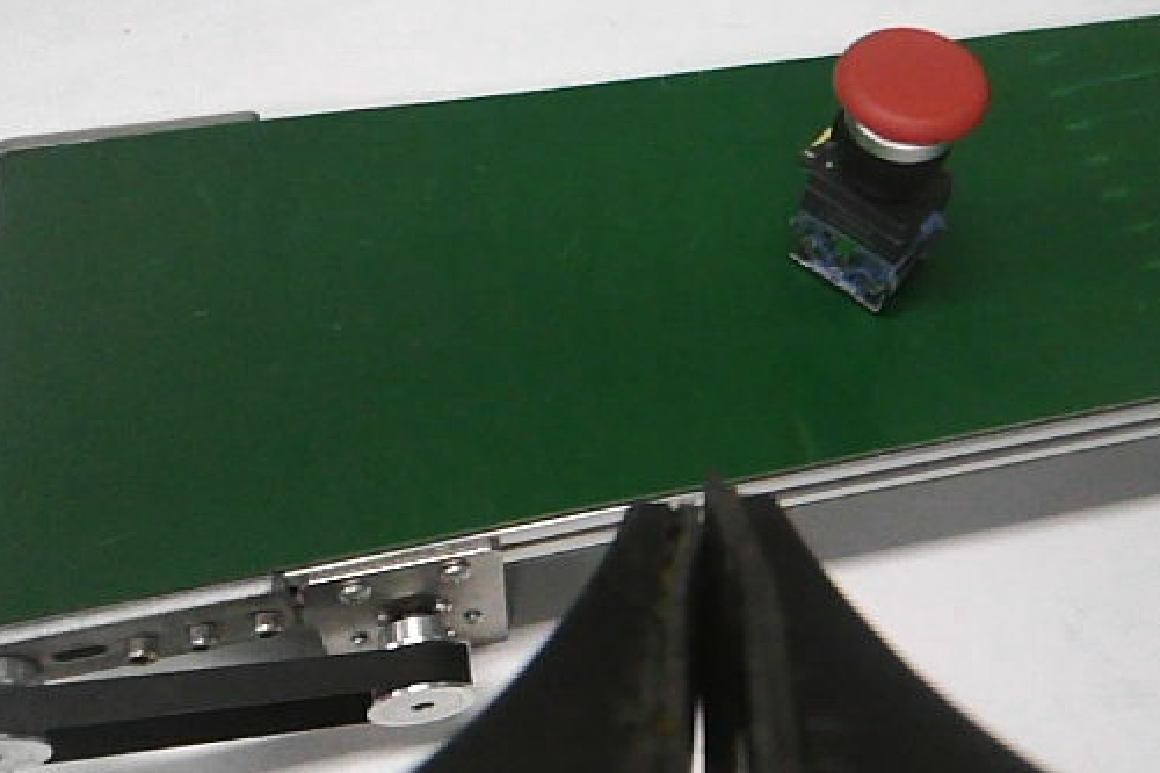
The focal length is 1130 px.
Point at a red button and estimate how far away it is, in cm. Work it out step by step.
Location: (908, 84)
Endpoints: (836, 85), (987, 85)
Size in pixels = 987 - 836 = 151 px
Real size ≈ 3.6 cm
Distance from the camera = focal length × real size / size in pixels = 1130 × 3.6 / 151 = 26.9 cm
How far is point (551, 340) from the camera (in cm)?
32.0
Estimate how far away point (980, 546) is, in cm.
37.0
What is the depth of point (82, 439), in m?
0.294
